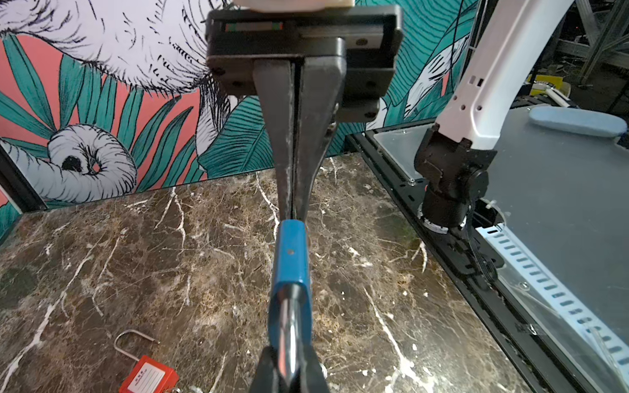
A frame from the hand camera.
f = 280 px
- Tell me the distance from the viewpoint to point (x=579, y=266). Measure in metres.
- 0.426 metres
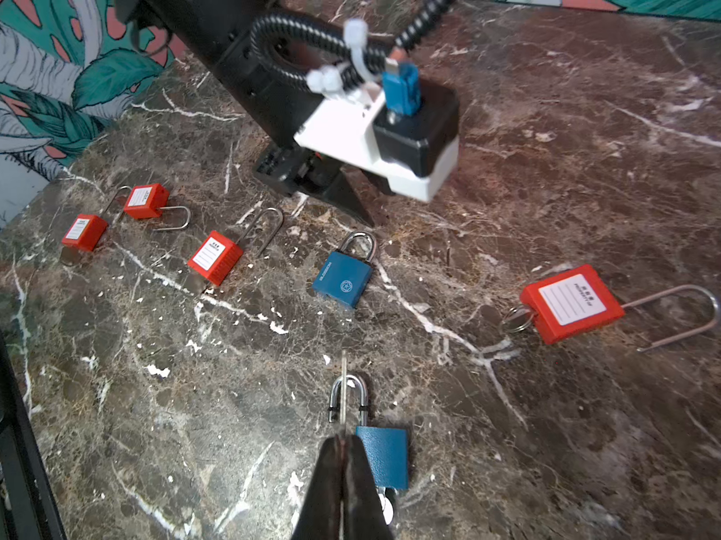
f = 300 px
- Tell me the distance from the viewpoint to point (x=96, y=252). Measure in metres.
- 0.393 metres
